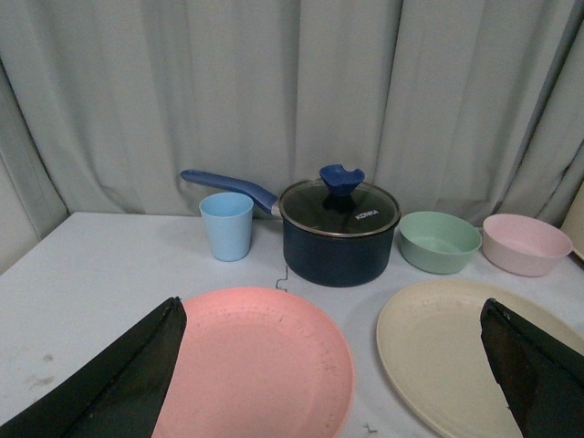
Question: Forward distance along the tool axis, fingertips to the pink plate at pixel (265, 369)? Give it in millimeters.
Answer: 179 mm

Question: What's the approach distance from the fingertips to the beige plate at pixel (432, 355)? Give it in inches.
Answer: 8 in

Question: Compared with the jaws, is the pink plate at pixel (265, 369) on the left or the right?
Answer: Left

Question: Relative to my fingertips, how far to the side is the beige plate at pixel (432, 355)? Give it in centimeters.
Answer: Right by 15 cm

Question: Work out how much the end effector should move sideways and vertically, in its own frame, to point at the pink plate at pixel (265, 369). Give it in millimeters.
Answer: Left by 37 mm / down by 256 mm

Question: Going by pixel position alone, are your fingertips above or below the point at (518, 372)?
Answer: Above

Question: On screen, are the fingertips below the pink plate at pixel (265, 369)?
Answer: No

